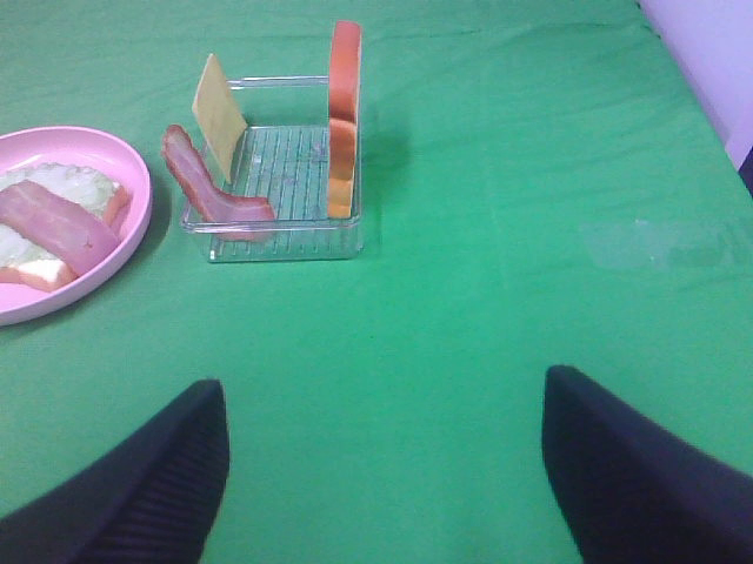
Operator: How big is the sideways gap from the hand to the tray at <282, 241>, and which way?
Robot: 6.6cm to the left
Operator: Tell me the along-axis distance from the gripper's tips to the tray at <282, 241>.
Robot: 33.3cm
